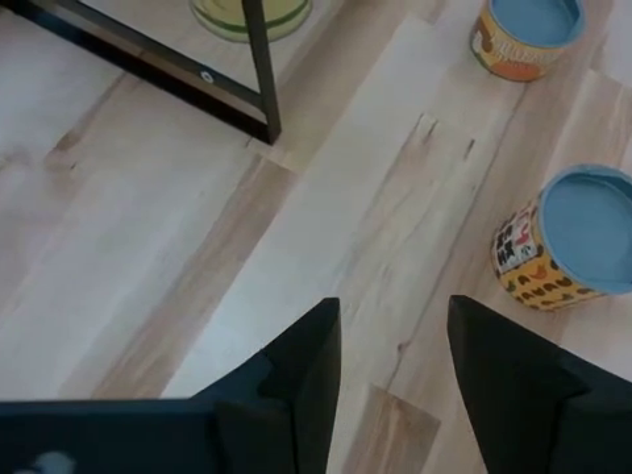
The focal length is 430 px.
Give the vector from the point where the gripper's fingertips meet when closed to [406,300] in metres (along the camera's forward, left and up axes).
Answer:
(0.125, -0.030, -0.015)

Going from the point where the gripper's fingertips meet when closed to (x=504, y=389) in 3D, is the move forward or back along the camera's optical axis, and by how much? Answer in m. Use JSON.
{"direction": "back", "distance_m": 0.036}

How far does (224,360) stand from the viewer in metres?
0.223

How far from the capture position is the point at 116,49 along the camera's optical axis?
0.281 m

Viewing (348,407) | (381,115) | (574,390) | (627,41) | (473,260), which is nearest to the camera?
(574,390)

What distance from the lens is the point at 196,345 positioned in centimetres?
22.5

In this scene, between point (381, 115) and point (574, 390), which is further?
point (381, 115)

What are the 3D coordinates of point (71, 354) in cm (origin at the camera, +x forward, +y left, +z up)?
(22.3, 12.1, -5.9)

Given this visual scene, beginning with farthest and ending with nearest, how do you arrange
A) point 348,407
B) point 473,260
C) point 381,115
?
point 381,115, point 473,260, point 348,407

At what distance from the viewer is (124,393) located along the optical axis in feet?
0.714

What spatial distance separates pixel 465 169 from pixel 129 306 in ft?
0.680

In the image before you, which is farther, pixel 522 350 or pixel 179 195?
pixel 179 195

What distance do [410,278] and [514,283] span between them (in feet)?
0.185

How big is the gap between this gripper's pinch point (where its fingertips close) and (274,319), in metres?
0.131

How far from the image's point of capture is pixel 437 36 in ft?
0.956

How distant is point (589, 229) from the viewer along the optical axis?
192 millimetres

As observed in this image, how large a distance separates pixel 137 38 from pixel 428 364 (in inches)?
9.20

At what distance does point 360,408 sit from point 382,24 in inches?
9.82

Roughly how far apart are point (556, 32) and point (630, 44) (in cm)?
8.8

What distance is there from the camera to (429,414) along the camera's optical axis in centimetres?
21.4

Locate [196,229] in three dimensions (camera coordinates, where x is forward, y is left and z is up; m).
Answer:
(0.245, 0.066, 0.004)

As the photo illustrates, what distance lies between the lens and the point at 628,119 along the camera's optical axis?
0.273m

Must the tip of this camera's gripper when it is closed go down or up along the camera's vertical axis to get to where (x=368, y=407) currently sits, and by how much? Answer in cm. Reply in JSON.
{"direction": "down", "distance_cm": 6.7}

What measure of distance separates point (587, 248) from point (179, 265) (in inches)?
8.17

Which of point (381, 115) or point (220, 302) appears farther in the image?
point (381, 115)

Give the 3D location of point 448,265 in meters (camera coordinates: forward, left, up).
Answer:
(0.239, -0.076, -0.016)

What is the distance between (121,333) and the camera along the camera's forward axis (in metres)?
0.227
